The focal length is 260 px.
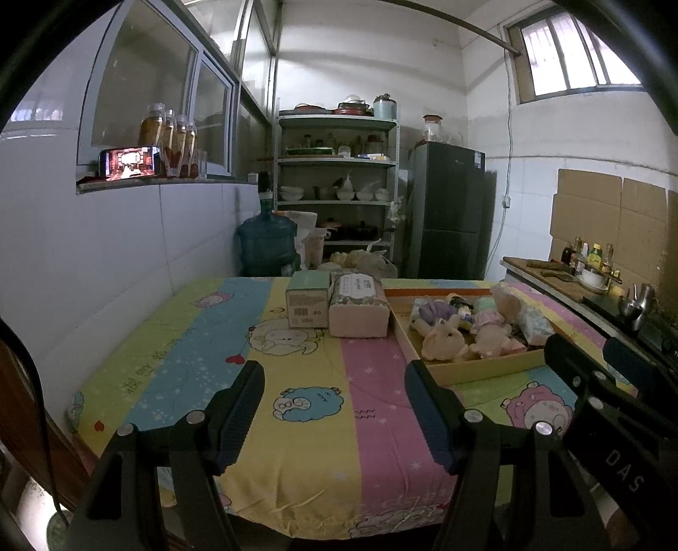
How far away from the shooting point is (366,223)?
223.5cm

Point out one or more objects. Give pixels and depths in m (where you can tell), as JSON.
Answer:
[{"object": "blue water jug", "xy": [265, 243]}, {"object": "tray", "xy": [487, 368], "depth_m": 0.268}, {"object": "dark fridge", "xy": [448, 211], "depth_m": 1.865}, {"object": "rabbit", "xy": [443, 336], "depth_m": 0.311}, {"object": "metal shelf", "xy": [334, 186], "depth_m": 2.075}, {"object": "green carton", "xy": [307, 301], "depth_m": 0.381}]

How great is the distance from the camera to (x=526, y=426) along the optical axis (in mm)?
197

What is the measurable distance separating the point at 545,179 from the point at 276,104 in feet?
7.393

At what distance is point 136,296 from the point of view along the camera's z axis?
0.389m

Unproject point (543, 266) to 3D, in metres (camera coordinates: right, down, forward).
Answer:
(1.106, -0.156, 1.057)

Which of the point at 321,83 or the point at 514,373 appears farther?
the point at 321,83

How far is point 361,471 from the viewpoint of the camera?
0.181m

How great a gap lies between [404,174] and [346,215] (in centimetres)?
67.9

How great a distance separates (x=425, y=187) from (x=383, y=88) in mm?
1176

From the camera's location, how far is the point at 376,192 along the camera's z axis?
2.004 metres

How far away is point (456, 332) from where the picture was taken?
315 millimetres

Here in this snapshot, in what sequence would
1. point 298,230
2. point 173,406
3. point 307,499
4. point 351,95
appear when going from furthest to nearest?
point 351,95 → point 298,230 → point 173,406 → point 307,499

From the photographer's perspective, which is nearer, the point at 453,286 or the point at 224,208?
the point at 453,286

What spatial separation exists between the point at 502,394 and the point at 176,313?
21.38 inches

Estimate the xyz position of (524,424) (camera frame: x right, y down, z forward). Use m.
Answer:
(0.204, 0.139, 0.201)

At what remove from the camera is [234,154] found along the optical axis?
1129 mm

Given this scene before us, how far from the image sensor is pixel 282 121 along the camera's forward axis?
69.16 inches
